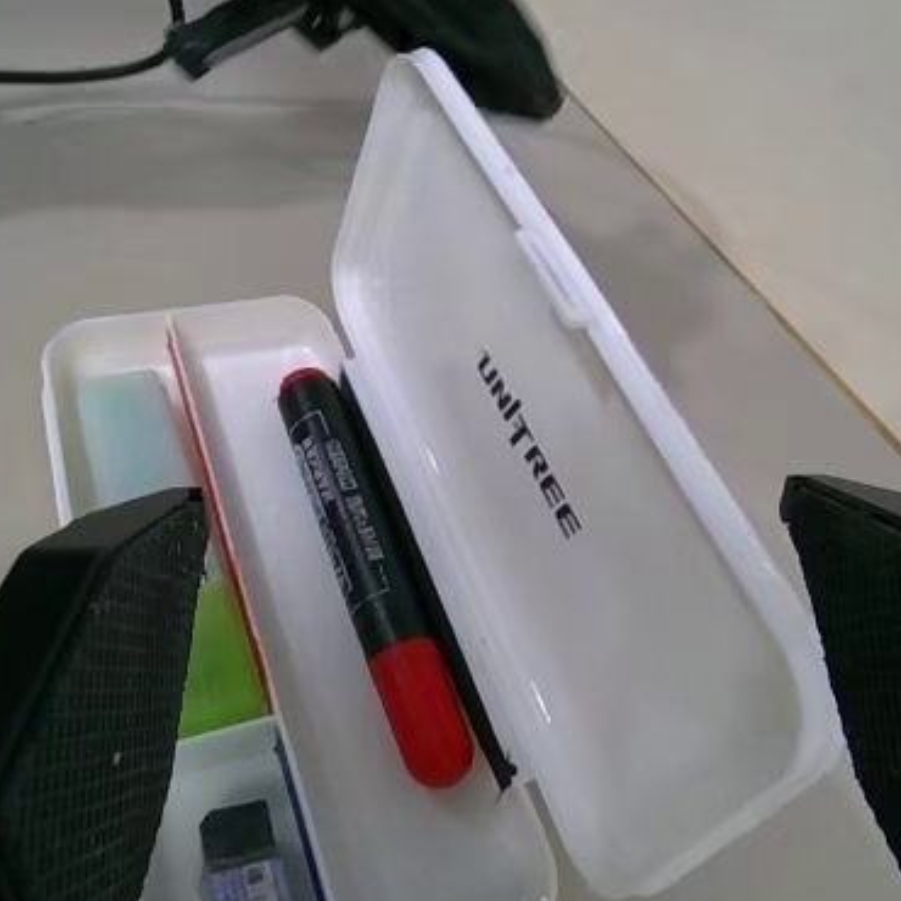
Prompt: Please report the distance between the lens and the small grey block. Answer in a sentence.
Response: The small grey block appears at a camera distance of 0.185 metres.

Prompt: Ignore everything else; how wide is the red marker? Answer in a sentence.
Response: The red marker is roughly 0.017 metres across.

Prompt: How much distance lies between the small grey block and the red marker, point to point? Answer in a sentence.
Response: The actual distance between the small grey block and the red marker is close to 0.063 metres.

